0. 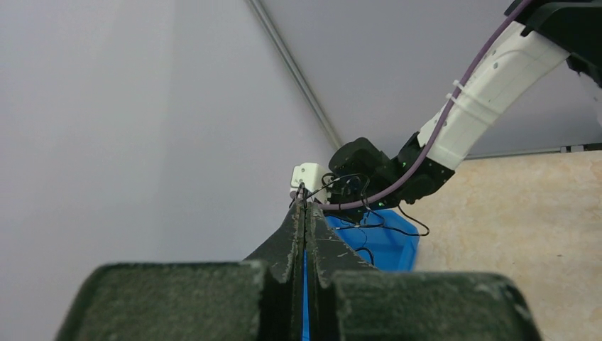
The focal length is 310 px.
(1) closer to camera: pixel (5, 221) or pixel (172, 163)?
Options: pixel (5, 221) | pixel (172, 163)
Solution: pixel (5, 221)
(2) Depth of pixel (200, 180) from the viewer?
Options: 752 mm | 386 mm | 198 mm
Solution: 752 mm
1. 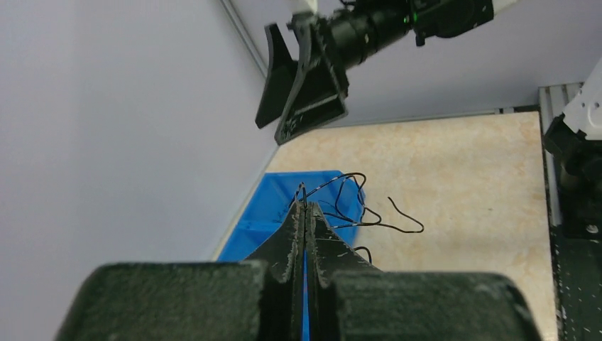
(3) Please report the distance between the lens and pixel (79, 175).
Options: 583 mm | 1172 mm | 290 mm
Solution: 583 mm
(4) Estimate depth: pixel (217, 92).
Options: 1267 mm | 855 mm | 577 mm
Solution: 855 mm
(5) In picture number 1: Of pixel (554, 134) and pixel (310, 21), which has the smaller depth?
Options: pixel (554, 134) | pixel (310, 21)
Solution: pixel (310, 21)
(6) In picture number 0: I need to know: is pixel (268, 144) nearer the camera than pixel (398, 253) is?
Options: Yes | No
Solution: No
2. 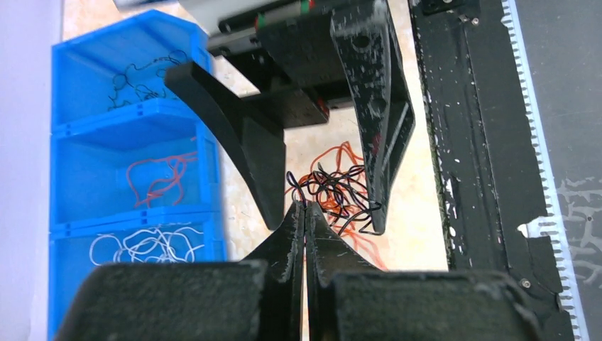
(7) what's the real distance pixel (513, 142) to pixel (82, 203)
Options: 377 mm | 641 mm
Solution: 641 mm
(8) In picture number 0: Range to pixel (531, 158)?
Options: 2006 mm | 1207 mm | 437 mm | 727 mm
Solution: 727 mm
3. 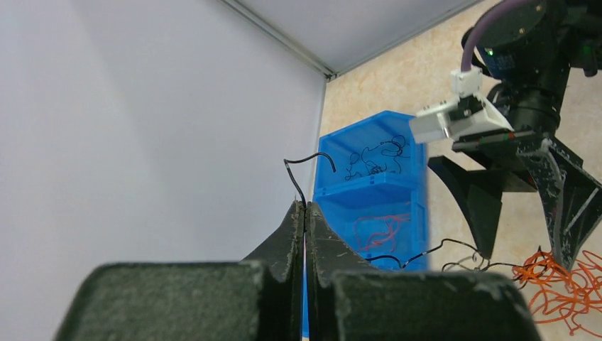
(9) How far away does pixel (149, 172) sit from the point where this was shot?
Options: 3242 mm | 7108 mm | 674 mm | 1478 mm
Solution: 674 mm
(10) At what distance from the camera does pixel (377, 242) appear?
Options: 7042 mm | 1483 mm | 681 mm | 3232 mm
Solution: 681 mm
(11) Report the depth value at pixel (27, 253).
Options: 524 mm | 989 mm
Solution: 524 mm
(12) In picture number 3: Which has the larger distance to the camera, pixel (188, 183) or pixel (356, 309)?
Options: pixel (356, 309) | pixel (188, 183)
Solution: pixel (188, 183)
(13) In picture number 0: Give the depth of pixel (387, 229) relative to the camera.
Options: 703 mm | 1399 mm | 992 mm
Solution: 703 mm
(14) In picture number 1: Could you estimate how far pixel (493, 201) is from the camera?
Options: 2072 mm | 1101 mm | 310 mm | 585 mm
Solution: 585 mm
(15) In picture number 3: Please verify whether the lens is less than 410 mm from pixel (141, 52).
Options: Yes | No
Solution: No
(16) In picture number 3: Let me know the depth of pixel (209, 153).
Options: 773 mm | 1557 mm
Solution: 773 mm
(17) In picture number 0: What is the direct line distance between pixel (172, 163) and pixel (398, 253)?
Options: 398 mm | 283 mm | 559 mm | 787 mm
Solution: 559 mm
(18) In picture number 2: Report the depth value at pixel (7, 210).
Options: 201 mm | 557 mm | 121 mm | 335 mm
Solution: 557 mm
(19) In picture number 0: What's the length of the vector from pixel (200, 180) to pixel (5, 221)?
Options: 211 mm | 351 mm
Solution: 351 mm
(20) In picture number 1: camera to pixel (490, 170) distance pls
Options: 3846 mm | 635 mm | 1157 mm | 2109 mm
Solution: 635 mm
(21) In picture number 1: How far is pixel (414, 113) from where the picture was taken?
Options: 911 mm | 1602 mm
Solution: 911 mm
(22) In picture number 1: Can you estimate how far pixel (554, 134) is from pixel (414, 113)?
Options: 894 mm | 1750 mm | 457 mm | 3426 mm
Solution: 457 mm
